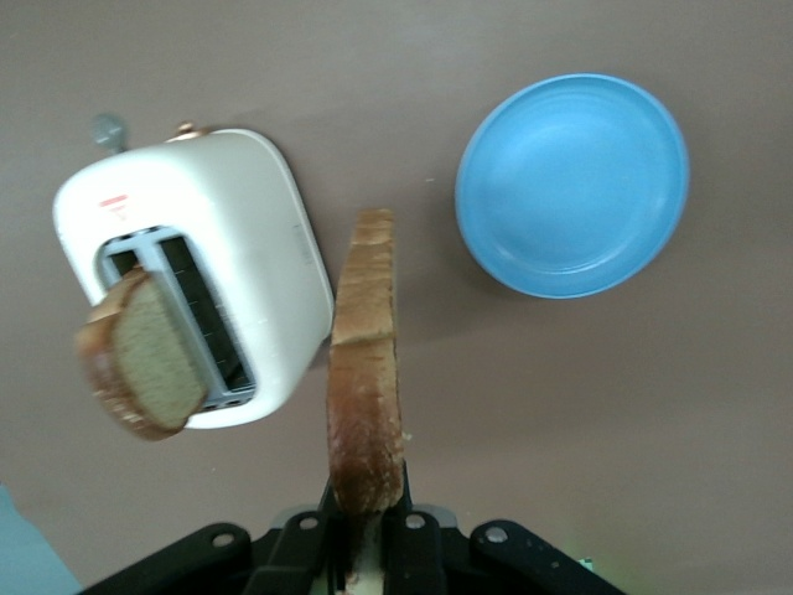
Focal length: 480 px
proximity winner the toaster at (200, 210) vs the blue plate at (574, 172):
toaster
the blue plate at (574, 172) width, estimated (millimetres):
200
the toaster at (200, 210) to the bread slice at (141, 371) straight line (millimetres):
114
